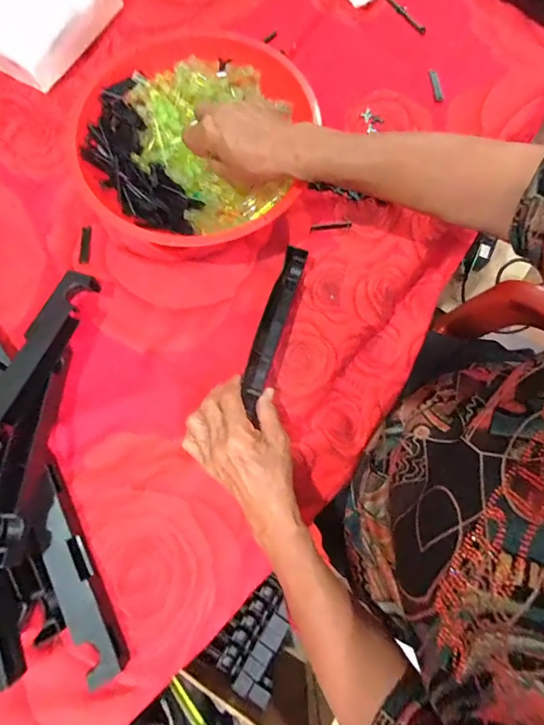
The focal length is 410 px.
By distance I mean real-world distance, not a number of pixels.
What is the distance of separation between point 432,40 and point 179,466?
2.007ft

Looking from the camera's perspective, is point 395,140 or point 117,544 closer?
point 395,140

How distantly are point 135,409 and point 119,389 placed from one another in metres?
0.03

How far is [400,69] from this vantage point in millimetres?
494

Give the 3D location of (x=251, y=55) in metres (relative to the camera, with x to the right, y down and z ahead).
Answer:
(-0.022, -0.336, 0.421)

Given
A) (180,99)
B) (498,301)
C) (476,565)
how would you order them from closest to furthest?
(476,565), (180,99), (498,301)

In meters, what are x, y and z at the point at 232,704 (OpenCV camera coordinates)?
(-0.063, 0.535, 0.683)

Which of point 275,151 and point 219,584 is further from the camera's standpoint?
point 219,584

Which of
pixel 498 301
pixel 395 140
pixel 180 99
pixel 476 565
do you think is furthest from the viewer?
pixel 498 301

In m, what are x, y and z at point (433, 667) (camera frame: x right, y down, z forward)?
(0.092, 0.172, 0.246)

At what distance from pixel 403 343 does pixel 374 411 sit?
9.6cm

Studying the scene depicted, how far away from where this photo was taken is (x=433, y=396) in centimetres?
38.7

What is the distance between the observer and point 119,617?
380 millimetres

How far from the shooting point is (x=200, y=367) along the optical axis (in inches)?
16.55

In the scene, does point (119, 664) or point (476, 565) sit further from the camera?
point (119, 664)

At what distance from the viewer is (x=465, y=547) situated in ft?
0.80

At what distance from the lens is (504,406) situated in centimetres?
28.5

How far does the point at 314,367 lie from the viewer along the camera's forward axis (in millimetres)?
434

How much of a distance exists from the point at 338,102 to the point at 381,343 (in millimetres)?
300

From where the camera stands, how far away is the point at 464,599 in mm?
225

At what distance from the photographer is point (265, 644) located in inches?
27.40

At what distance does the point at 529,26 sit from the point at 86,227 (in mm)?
626

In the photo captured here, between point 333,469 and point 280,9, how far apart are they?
1.933ft
